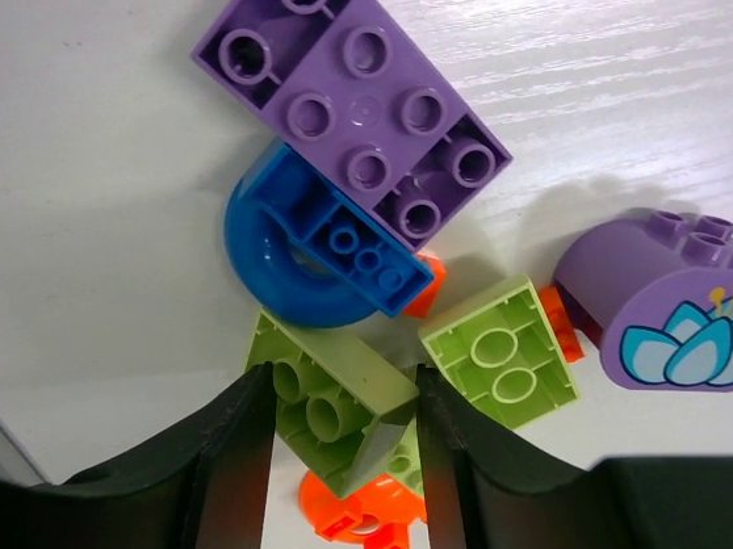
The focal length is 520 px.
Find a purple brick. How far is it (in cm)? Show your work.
Pixel: (329, 71)
Edges: (304, 156), (409, 38)
Apparent size = sqrt((409 - 304)**2 + (156 - 38)**2) = 158 px
Actual size ~ 3.0 cm
Distance from the camera = focal length * actual size / apparent size = 520 * 3.0 / 158 = 9.9 cm
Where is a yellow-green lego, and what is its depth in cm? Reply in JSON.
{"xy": [491, 344], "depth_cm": 14.4}
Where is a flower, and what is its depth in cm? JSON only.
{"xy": [720, 348], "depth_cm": 13.6}
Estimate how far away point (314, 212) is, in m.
0.116
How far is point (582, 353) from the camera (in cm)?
15.7
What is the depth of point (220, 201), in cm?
12.9
